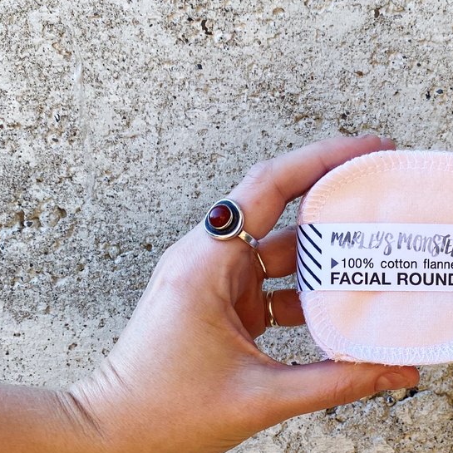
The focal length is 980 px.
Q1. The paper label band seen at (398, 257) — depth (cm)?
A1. about 34.0 cm

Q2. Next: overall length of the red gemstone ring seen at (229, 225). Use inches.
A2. about 1.2 in

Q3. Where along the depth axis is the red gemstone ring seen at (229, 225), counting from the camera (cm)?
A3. about 35.7 cm

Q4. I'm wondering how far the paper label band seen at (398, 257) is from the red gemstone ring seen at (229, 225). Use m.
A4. about 0.064 m

